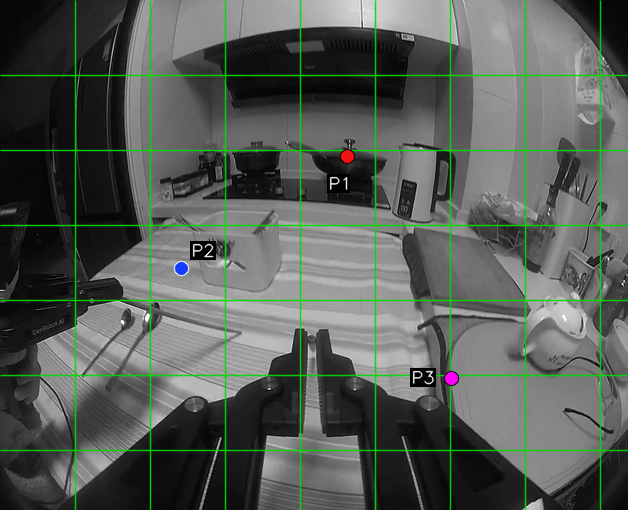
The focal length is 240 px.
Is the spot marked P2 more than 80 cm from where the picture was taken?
No

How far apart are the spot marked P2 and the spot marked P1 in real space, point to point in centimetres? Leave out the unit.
66.7

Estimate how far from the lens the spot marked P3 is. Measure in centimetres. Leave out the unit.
21.8

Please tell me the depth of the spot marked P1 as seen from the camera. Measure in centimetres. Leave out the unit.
80.3

